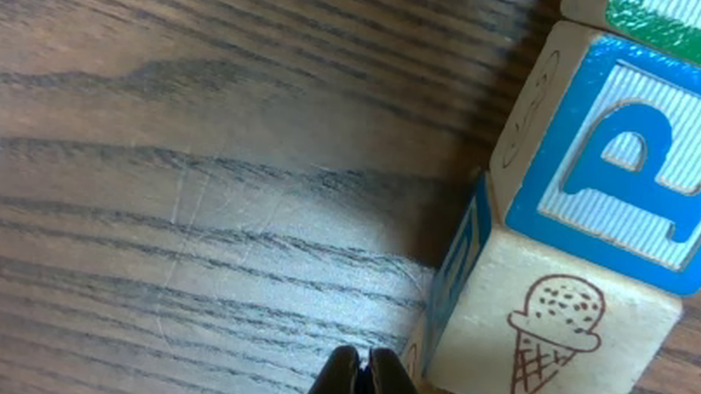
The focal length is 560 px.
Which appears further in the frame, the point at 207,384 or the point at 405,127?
the point at 207,384

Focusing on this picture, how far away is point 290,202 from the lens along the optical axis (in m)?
0.118

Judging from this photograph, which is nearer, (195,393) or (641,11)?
(641,11)

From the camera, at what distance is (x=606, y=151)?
0.075m

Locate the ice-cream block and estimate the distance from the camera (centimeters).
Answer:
[557,332], 8.6 centimeters

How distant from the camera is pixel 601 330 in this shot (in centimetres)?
8.5

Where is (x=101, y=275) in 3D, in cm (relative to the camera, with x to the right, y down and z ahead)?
(-5.8, 1.8, 13.3)

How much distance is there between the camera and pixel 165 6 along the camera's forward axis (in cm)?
10.8

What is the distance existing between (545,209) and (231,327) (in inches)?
3.20

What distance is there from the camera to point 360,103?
10.9 cm

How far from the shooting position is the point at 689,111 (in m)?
0.071

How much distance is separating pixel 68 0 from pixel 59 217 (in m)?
0.049

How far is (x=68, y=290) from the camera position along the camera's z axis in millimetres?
136

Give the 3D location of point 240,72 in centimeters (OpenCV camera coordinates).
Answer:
(-2.2, -2.5, 11.0)

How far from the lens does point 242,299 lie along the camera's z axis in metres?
0.129

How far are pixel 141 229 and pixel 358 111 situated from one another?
0.057 m

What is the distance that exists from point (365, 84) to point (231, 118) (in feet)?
0.093

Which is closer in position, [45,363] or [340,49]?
[340,49]
